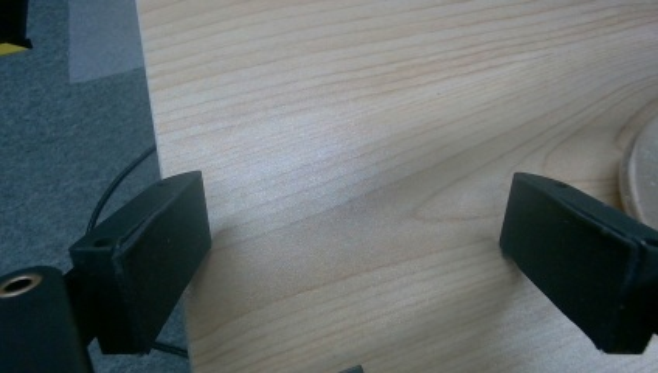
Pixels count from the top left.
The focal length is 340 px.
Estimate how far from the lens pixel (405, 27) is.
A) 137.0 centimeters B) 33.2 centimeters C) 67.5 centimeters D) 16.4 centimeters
D
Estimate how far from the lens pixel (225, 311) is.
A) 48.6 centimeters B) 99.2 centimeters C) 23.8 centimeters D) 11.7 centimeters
D
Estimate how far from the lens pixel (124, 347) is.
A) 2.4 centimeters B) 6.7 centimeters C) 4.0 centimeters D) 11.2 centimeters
B
